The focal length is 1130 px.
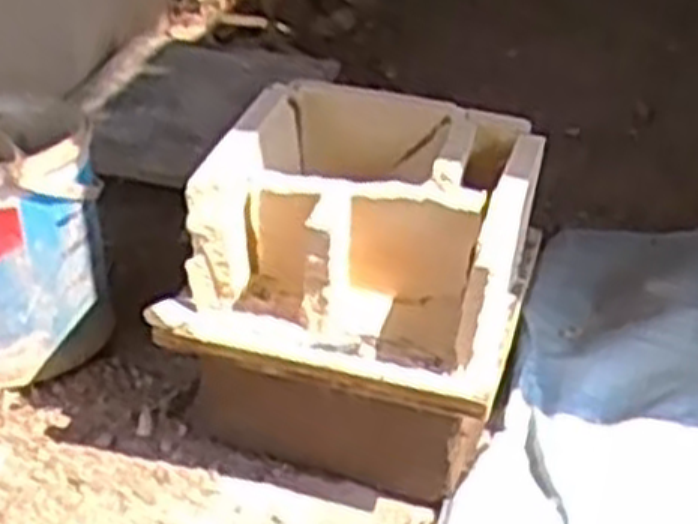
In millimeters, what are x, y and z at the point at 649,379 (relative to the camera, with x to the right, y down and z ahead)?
(250, 97, 927)

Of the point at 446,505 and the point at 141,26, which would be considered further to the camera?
the point at 141,26

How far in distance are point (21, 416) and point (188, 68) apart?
498 mm

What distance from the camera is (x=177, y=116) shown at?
1.19 metres

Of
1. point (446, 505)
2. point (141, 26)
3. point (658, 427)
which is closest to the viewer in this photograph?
point (446, 505)

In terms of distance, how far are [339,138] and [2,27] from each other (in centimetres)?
53.7

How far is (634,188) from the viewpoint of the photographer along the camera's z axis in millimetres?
1212

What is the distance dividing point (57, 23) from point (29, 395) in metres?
0.50

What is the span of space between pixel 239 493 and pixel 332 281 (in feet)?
0.57

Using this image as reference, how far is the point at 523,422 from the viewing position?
2.842ft

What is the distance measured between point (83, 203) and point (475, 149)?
0.31 m

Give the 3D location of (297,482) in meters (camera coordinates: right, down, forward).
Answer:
(-0.037, 0.163, 0.832)

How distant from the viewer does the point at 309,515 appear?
804 millimetres

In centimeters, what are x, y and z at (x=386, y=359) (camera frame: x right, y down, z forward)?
(2.6, 6.6, 76.6)

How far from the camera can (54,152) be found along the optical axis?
86.6 cm

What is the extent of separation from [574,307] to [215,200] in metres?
0.40

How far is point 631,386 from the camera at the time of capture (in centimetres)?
92.1

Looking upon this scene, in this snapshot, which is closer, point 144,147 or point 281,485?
point 281,485

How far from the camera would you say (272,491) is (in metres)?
0.82

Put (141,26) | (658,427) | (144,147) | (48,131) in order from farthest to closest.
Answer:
(141,26), (144,147), (48,131), (658,427)

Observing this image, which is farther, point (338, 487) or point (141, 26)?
point (141, 26)

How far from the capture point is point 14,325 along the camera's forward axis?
2.939 ft

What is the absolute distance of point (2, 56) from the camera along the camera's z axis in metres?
1.28
